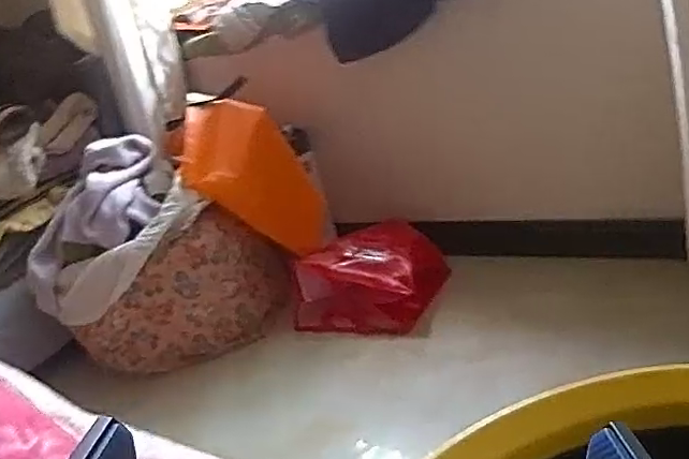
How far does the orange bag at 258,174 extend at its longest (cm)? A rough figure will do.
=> ~42 centimetres
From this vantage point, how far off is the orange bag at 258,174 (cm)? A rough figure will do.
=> ~151 centimetres
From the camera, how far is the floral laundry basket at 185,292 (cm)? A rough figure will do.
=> ~146 centimetres
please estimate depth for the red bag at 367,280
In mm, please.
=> ~1461 millimetres
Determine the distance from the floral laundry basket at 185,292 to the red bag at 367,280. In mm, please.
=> ~414 millimetres
